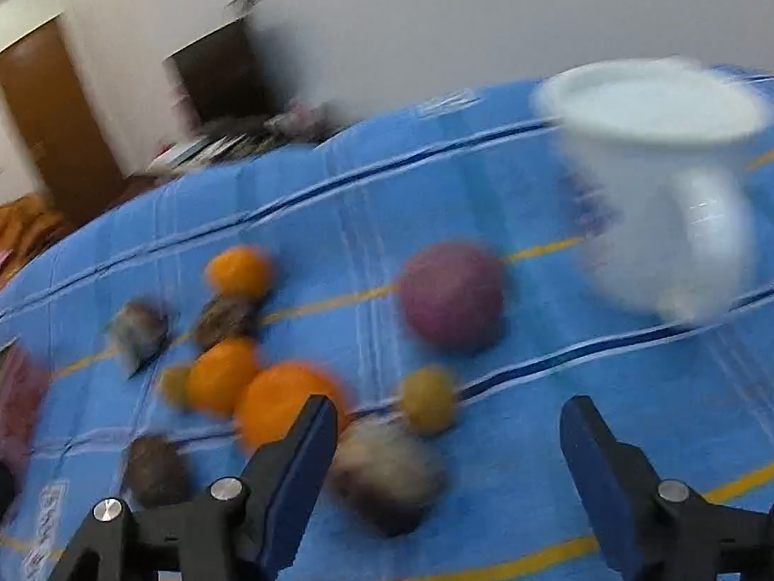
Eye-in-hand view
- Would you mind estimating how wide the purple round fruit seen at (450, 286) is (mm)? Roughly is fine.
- 43 mm
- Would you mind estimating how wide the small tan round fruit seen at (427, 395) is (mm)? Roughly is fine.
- 23 mm
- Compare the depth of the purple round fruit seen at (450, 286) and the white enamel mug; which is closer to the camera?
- the white enamel mug
